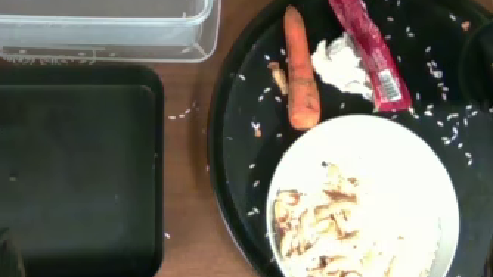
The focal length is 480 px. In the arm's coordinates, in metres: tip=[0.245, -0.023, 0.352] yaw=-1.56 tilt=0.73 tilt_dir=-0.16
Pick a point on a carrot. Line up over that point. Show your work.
Carrot: at (304, 90)
Spot straight below the gripper: (197, 218)
Offset right in the picture ≈ 0.095 m
Offset up in the picture ≈ 0.119 m
Picture right, in the arm's axes = (cos(yaw), sin(yaw)) = (cos(-1.56), sin(-1.56)) = (0.011, -1.000)
Picture up, in the arm's axes = (-sin(yaw), cos(yaw)) = (1.000, 0.011)
Move = offset right × picture right + offset up × picture up = 0.095 × (0.011, -1.000) + 0.119 × (1.000, 0.011) = (0.120, -0.094) m
Target = tip + move = (0.245, -0.023) + (0.120, -0.094) = (0.365, -0.117) m
Distance to move = √(0.120² + (-0.094)²) = 0.152 m
Lined up already (within 0.02 m)? 0.152 ≥ 0.02, so no
